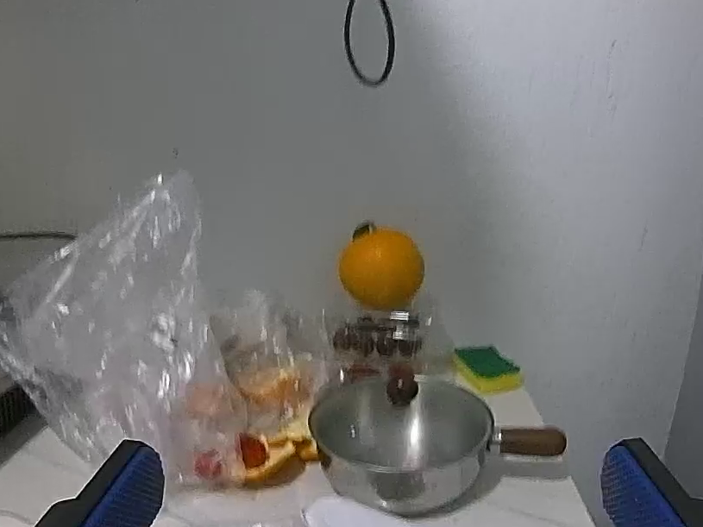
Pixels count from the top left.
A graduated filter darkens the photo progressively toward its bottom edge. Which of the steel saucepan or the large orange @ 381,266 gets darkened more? The steel saucepan.
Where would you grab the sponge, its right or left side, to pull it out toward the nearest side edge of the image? Right.
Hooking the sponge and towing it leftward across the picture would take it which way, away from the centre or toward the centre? Toward the centre.
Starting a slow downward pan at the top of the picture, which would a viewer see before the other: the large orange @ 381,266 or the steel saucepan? The large orange.
